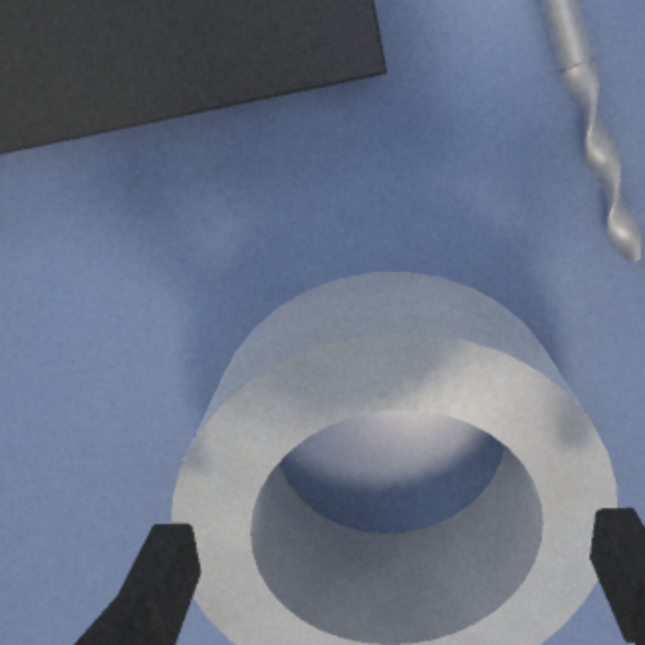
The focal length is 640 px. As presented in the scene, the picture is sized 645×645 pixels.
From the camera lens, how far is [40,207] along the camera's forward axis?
187mm

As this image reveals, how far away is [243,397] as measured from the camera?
150mm

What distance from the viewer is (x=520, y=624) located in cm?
17.1

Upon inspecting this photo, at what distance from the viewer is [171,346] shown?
0.200 meters

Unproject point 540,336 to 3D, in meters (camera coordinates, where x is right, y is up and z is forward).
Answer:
(0.067, -0.004, 0.191)

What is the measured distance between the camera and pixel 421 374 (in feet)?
0.477

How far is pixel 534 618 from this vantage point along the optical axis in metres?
0.170

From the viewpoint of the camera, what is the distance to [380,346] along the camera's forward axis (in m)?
0.143

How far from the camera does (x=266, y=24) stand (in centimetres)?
14.8

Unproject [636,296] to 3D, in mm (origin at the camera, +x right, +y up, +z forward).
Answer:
(95, 8, 184)

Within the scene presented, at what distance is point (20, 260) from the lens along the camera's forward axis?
0.633 ft
